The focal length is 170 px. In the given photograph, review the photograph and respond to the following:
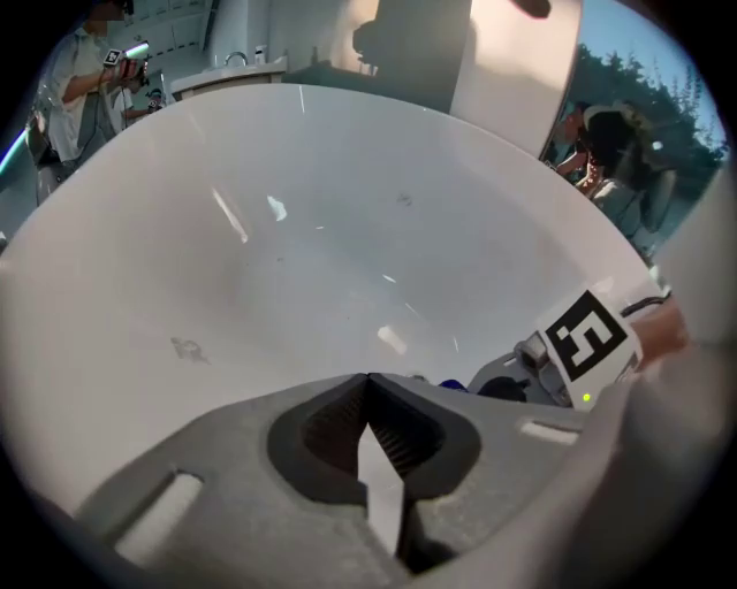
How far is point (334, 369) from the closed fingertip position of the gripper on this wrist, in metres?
0.30

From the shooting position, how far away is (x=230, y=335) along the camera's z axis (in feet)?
1.25

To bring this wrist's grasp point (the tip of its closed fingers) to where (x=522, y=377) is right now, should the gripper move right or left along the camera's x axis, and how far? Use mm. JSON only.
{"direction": "right", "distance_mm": 144}

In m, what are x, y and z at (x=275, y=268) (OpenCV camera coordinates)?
(-0.291, -0.074, 0.504)

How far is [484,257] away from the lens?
32.6 centimetres

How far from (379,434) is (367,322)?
0.34m

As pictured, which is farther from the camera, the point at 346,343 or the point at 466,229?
the point at 346,343

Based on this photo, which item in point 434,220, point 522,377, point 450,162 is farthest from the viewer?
point 434,220

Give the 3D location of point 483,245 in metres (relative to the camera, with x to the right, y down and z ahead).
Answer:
(0.240, -0.098, 0.320)

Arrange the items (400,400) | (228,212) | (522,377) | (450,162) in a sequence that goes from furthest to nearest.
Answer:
(228,212) > (450,162) > (522,377) > (400,400)

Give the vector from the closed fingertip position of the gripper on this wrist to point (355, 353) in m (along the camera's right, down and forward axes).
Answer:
(-0.039, 0.092, 0.284)

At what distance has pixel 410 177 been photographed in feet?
1.18

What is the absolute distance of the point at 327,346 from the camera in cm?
39.8

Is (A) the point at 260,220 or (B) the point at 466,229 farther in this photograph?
(A) the point at 260,220

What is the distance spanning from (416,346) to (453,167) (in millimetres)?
413

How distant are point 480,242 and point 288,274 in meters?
0.51

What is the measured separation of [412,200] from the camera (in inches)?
15.10

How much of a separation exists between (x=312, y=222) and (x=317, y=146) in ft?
0.82

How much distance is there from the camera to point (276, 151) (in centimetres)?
43.6

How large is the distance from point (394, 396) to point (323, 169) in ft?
1.98

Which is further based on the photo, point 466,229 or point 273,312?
point 273,312

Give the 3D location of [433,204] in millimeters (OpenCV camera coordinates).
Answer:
(148, -201, 357)

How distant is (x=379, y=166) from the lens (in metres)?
0.39

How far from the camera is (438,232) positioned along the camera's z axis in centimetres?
37.6

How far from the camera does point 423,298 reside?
44.5 cm

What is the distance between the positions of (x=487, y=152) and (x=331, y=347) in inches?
20.87

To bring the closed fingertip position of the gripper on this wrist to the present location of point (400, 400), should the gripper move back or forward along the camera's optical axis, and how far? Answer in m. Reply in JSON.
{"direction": "back", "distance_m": 0.034}
